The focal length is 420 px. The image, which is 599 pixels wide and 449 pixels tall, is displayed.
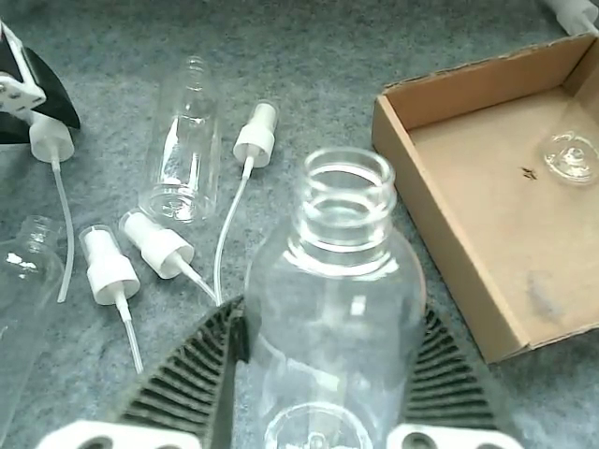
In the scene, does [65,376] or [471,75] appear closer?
[65,376]

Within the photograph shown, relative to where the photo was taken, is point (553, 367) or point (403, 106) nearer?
point (553, 367)

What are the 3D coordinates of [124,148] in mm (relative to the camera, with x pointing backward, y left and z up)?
(-279, 123, 51)

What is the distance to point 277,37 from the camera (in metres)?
0.326

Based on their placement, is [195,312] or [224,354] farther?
[195,312]

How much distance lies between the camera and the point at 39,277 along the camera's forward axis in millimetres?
238

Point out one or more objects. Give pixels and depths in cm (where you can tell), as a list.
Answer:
- cardboard box (440, 215): 21.0 cm
- clear bottle (339, 271)

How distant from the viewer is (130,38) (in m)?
0.327

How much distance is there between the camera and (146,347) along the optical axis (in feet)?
0.721

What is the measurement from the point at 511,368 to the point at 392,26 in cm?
25.7

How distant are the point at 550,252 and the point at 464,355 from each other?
176 millimetres

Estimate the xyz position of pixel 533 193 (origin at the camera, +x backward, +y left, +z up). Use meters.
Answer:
(-0.257, -0.136, 0.019)

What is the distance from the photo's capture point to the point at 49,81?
23.4cm

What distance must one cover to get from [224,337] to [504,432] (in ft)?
0.211

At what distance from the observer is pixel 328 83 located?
30.3cm

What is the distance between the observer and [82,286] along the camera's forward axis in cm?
23.5

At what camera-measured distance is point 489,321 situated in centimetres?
19.4

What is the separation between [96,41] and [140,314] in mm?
226
